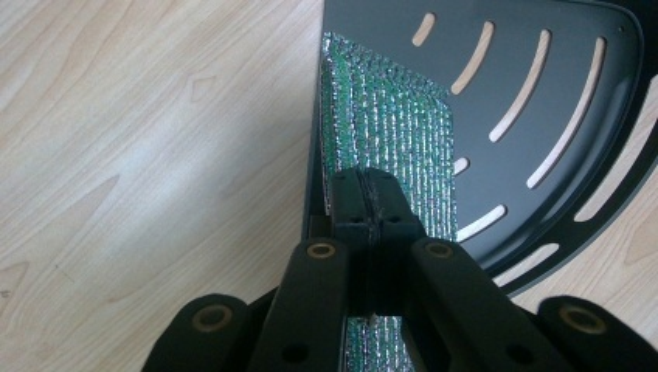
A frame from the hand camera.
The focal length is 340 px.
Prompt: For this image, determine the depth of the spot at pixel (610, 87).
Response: 22.8 cm

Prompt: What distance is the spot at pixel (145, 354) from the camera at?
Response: 20.2 cm

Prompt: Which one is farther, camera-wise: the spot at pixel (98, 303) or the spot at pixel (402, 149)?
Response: the spot at pixel (98, 303)

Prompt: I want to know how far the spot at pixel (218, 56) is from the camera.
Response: 21.0 cm

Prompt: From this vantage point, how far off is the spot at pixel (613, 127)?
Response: 22.7 cm

